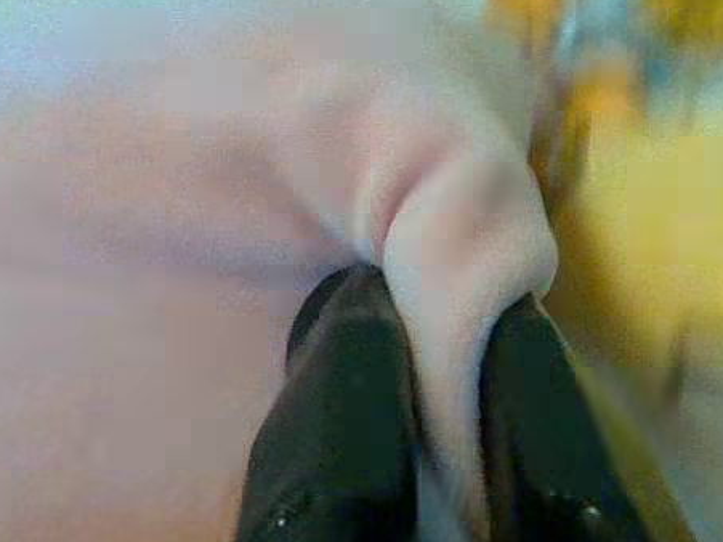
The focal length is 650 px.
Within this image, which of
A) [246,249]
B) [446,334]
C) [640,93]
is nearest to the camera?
[446,334]

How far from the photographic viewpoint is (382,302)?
0.078m

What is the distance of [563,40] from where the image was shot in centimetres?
38.2

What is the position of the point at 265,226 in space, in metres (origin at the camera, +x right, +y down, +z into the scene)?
(-0.015, -0.007, 0.100)

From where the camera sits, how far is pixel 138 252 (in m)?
0.107

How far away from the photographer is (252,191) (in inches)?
3.97

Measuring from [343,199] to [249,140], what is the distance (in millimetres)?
20

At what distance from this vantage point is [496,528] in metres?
0.065

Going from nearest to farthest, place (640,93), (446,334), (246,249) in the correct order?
(446,334) → (246,249) → (640,93)

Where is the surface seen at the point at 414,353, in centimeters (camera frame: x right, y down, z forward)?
(0.6, 0.9, 7.3)

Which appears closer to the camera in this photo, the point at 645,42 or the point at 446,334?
the point at 446,334

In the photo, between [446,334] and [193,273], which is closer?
[446,334]

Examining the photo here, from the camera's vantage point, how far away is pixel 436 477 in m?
0.070

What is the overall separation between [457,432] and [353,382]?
13 mm

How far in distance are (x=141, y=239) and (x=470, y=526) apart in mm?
68

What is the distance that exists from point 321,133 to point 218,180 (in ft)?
0.063

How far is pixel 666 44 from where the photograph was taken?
345 millimetres

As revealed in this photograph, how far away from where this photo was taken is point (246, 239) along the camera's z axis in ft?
0.333

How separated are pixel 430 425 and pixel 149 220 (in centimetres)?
6.0

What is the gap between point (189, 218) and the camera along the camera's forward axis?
104 mm

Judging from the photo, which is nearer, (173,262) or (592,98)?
(173,262)

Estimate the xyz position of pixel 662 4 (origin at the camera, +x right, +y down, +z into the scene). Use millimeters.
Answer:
(179, -158, 372)
